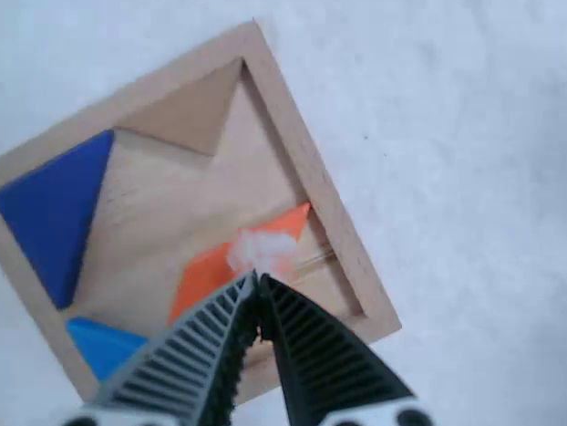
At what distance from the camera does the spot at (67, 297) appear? around 15.3 centimetres
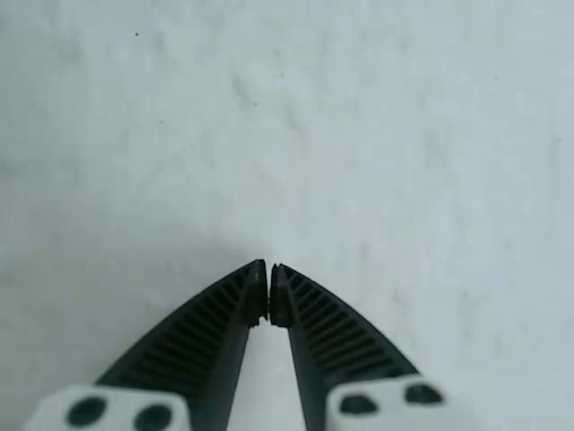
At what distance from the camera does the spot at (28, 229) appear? around 12.2 centimetres
